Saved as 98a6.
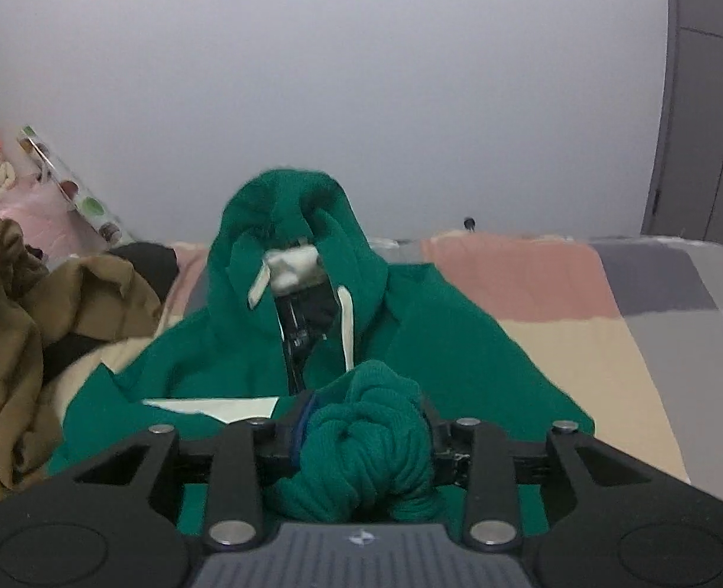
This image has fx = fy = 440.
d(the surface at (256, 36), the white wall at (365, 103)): 0.4 meters
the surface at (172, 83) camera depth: 1.3 meters
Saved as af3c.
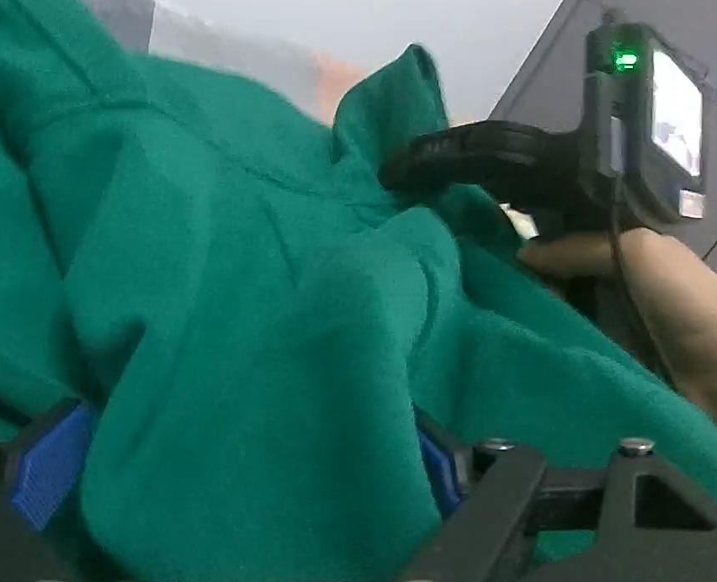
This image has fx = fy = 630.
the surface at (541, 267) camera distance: 0.3 meters
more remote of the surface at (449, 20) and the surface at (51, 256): the surface at (449, 20)
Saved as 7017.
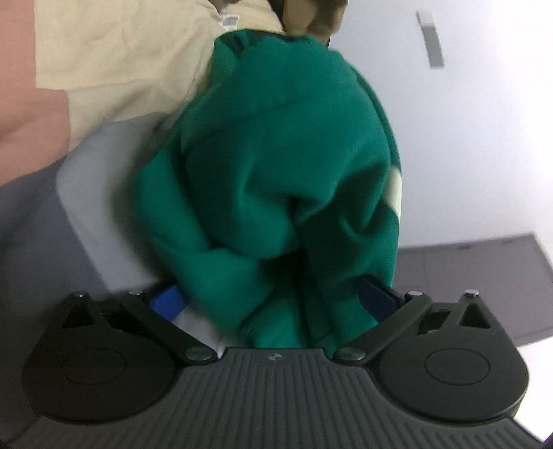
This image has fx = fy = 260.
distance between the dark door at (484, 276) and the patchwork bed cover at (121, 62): 1.9 meters
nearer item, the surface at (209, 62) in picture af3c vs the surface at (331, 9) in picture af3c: the surface at (209, 62) in picture af3c
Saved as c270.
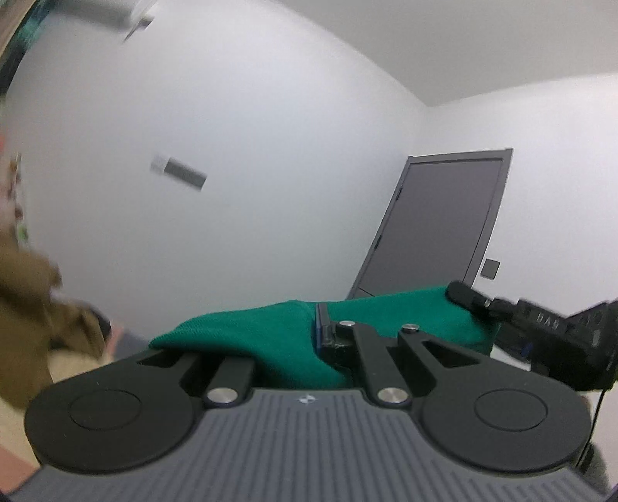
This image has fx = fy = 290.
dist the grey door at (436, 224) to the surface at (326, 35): 1.6 meters
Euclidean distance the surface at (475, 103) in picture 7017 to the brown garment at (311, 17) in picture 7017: 1.4 meters
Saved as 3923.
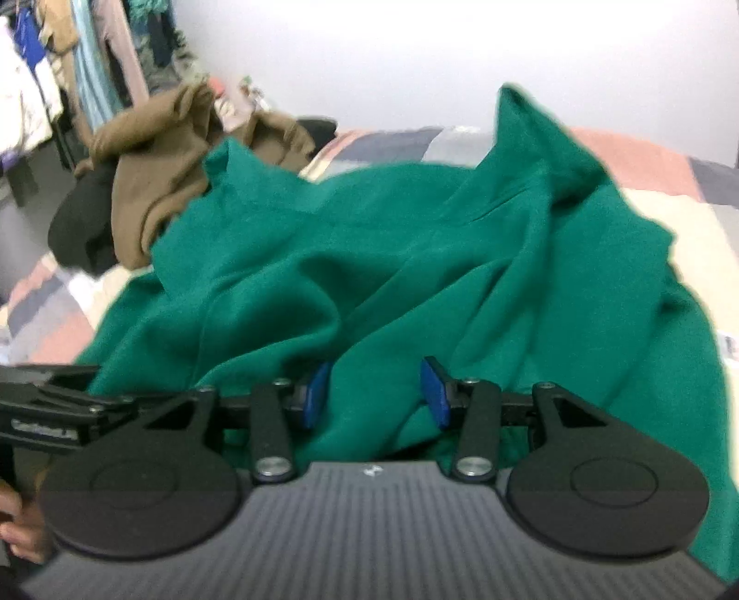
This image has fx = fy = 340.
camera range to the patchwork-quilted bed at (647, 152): 0.3 meters
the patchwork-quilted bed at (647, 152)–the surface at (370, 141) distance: 0.5 meters
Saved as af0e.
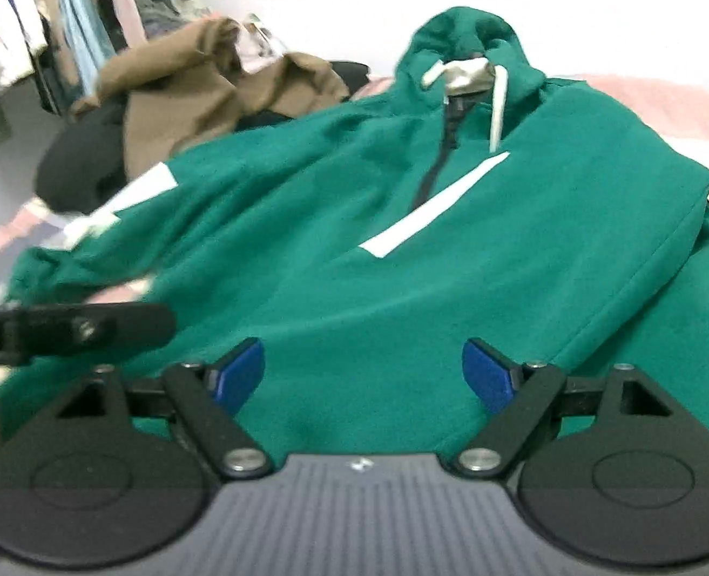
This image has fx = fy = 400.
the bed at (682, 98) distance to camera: 0.4 meters
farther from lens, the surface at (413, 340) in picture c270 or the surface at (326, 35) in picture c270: the surface at (326, 35) in picture c270
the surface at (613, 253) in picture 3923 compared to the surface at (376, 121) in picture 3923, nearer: the surface at (613, 253) in picture 3923
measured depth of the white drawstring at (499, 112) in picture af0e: 0.4 meters
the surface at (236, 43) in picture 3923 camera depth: 1.5 meters
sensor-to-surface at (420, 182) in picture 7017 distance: 1.5 meters
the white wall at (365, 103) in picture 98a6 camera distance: 1.4 meters
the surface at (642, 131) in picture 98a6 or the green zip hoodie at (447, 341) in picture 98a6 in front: the green zip hoodie at (447, 341) in picture 98a6
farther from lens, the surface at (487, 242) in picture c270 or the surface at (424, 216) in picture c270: the surface at (424, 216) in picture c270
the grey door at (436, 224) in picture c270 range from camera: 1.6 meters
